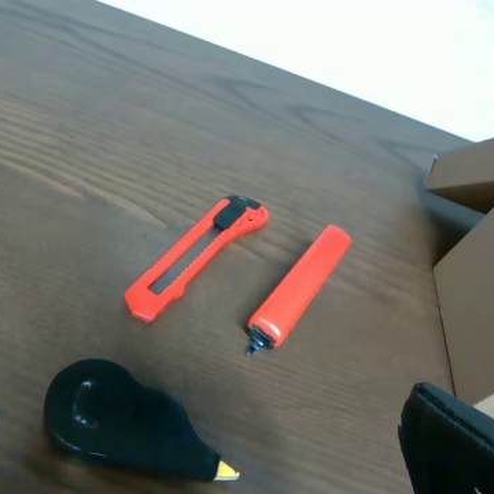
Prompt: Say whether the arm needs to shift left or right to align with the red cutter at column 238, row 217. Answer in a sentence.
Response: With respect to the fingers, the red cutter at column 238, row 217 is located on the right.

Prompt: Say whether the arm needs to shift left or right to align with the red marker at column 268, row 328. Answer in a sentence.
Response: With respect to the fingers, the red marker at column 268, row 328 is located on the right.

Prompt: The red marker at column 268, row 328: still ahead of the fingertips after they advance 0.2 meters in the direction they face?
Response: no

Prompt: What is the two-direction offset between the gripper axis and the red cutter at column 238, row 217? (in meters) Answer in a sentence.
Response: Move the gripper 0.032 meters to the right and 0.051 meters down.

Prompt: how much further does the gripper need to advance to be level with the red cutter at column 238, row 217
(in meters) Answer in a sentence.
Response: The forward distance from the fingertips along the gripper's axis to the red cutter at column 238, row 217 is 0.231 meters.

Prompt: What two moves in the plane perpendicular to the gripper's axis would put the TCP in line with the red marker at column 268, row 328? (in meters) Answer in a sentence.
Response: Move the gripper 0.042 meters to the right and 0.080 meters down.

